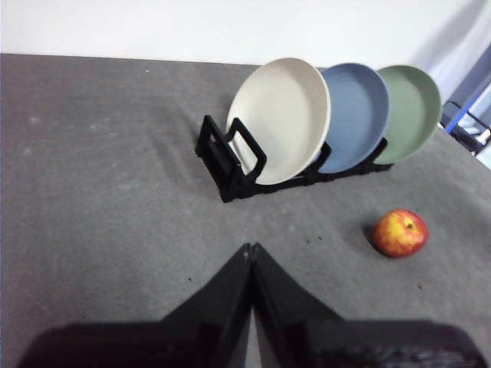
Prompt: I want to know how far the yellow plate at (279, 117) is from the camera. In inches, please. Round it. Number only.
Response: 23

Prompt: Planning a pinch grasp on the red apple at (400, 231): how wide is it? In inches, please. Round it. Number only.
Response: 3

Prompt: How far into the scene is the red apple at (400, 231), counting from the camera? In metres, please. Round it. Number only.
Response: 0.52

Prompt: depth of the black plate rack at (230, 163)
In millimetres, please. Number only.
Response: 532

